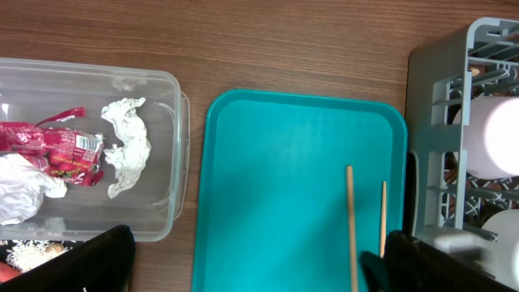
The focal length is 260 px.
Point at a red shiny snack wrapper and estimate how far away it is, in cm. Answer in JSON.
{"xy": [62, 150], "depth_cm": 34.7}
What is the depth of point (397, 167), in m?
0.41
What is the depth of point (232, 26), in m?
0.40
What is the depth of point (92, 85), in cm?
35.6
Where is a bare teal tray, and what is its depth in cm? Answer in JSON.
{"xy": [285, 139], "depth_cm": 39.9}
